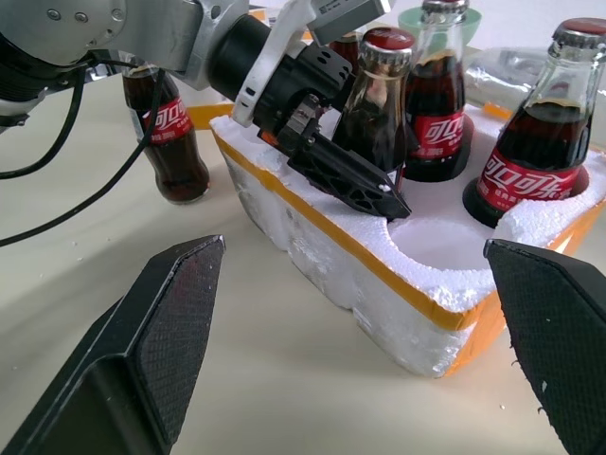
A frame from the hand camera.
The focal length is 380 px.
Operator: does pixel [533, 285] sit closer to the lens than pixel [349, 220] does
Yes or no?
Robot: Yes
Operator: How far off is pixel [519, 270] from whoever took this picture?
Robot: 86mm
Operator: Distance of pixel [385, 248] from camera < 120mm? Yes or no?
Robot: No
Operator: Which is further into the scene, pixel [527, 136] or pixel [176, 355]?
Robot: Pixel [527, 136]
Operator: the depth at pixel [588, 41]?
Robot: 170mm
